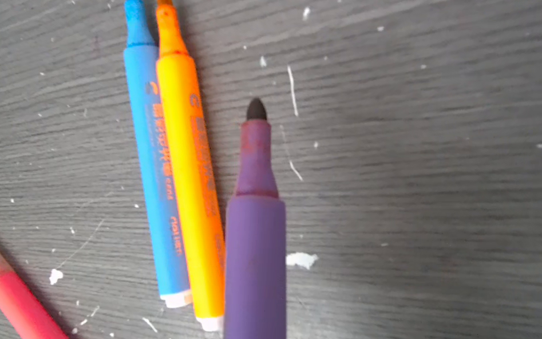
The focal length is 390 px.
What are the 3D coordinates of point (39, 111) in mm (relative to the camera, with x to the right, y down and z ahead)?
(-121, -28, 197)

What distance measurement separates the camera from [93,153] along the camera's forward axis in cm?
18.1

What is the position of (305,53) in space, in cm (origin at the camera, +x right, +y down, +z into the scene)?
(1.1, -3.7, 13.8)

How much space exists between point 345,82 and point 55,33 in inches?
5.85

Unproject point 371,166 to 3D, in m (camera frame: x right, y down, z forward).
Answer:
(0.033, 0.000, 0.129)

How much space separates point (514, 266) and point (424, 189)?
3.2cm

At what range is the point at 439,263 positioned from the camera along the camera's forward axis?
4.75 inches

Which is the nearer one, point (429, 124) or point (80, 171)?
point (429, 124)

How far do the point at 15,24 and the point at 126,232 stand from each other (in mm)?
124

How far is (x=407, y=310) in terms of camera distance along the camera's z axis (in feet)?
0.41

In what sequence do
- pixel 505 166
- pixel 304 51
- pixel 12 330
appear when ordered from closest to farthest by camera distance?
1. pixel 505 166
2. pixel 304 51
3. pixel 12 330

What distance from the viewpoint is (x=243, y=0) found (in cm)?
14.7

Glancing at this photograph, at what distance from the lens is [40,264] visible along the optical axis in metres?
0.20

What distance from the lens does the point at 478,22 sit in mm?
117

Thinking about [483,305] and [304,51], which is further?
[304,51]

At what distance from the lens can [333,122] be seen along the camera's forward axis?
0.13m

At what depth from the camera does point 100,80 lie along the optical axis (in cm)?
17.8

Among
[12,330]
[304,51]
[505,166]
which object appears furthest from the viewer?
[12,330]

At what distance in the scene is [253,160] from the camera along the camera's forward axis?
0.10 metres

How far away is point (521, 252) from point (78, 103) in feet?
0.61

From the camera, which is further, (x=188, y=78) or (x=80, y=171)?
(x=80, y=171)

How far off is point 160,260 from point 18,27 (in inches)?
5.84
